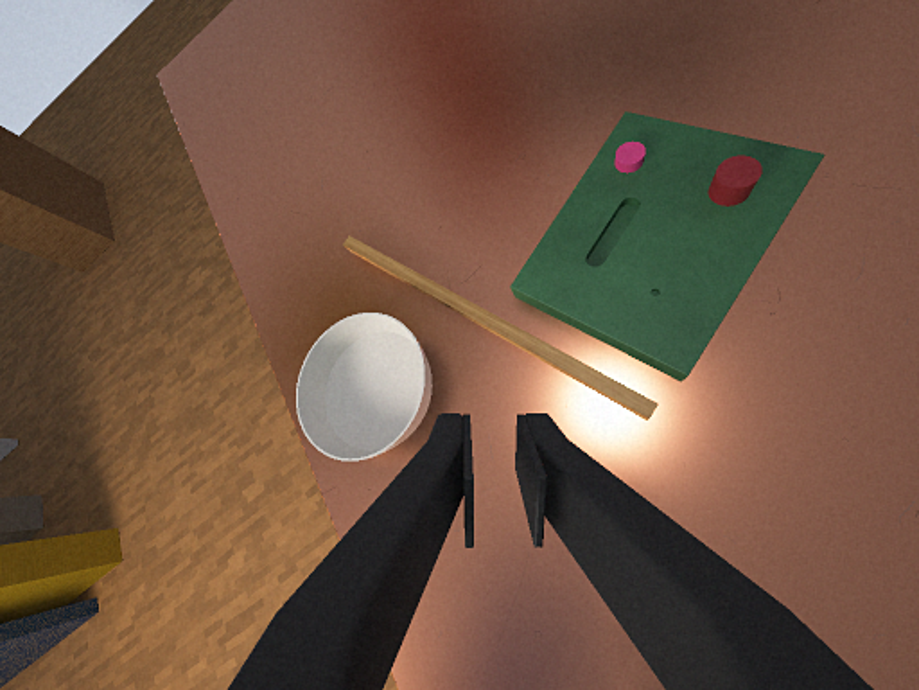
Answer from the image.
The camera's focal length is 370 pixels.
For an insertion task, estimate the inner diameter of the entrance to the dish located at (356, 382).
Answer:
about 11.3 centimeters
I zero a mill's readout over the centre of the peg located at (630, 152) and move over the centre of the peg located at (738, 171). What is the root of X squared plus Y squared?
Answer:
about 6.8 centimeters
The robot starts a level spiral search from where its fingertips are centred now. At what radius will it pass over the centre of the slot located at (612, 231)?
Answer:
about 15.8 centimeters
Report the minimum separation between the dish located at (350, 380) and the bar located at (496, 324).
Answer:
about 3.5 centimeters
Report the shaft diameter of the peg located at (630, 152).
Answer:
about 2.0 centimeters
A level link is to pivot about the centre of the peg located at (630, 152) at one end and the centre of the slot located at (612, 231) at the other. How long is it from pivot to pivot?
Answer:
about 5.8 centimeters
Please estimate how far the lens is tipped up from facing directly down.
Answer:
about 26 degrees
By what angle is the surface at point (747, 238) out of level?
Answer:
about 0 degrees
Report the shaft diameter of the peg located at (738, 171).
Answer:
about 2.3 centimeters
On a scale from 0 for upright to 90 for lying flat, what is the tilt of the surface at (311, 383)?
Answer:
about 13 degrees
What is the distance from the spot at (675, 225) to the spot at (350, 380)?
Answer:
about 27.3 centimeters
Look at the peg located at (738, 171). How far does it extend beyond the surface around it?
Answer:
about 1.8 centimeters
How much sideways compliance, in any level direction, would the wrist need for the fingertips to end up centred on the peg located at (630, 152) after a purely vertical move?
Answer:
about 21.7 centimeters
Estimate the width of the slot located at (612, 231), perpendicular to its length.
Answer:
about 1.3 centimeters
